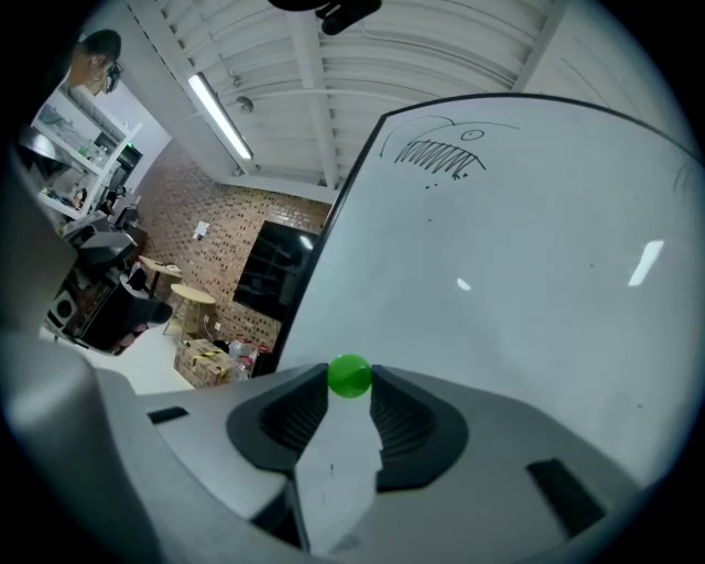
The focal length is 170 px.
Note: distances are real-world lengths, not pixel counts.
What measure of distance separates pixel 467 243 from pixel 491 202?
0.187 feet

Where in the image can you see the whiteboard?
[530, 275]

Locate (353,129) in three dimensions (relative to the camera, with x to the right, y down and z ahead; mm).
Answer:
(13, -1573, 1382)

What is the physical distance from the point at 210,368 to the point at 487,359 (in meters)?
1.846

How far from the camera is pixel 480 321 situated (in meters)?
0.108

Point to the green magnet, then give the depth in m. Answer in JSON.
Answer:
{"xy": [350, 377], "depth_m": 0.101}

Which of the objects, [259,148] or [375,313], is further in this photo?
[259,148]

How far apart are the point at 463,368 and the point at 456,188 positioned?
0.588 ft

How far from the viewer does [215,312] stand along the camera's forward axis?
1.927 m

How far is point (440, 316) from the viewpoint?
0.416ft

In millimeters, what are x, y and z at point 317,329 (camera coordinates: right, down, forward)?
(-40, 59, 191)

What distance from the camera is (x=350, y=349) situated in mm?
160

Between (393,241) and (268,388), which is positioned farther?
(393,241)

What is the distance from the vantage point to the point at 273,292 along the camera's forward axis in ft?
3.812

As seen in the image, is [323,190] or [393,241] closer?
[393,241]

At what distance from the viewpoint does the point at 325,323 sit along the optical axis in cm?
18.9

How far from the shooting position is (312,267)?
0.769 ft

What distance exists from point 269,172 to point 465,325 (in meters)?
3.355

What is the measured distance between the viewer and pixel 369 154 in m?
0.267
